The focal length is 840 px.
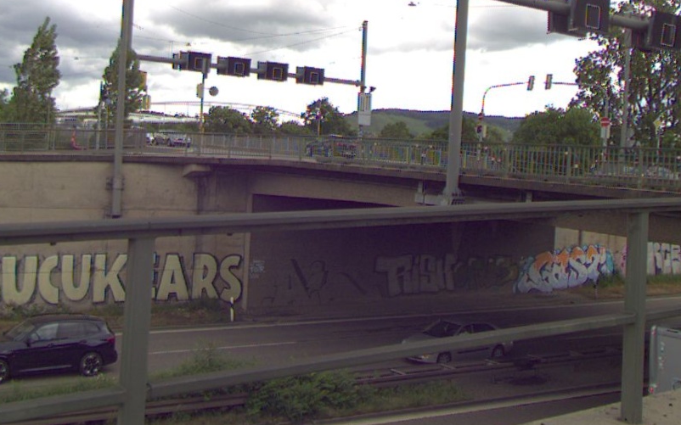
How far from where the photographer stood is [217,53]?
187 ft

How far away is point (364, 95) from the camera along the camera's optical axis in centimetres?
6457

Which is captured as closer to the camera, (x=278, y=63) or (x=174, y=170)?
(x=174, y=170)

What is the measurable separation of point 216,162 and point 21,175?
29.1 ft

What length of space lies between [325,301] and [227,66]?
22344 millimetres

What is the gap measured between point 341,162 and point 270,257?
1028cm

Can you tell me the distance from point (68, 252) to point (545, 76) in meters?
36.6

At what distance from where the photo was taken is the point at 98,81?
1690 inches

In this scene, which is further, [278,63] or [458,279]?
[278,63]

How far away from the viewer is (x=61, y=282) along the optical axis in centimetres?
3384

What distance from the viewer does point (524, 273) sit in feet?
167

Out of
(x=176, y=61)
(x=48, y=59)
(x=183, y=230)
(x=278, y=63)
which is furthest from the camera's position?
(x=278, y=63)

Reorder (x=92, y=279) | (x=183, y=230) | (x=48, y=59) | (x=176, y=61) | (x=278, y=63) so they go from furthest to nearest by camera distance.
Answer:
(x=278, y=63) > (x=176, y=61) > (x=48, y=59) > (x=183, y=230) > (x=92, y=279)

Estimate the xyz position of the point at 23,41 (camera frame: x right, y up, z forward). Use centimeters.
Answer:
(-1758, 903, 4423)

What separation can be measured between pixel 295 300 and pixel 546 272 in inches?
734

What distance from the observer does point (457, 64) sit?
25.5 m

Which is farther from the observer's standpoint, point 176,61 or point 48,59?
point 176,61

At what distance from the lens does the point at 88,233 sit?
3438 cm

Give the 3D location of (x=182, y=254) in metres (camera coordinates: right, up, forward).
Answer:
(-7.04, -1.80, 37.08)

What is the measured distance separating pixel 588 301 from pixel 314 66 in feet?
83.9

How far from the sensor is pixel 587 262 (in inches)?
2175

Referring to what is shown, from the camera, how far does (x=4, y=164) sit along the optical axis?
105 ft

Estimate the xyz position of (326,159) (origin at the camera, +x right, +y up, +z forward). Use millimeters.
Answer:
(-568, 1910, 31172)
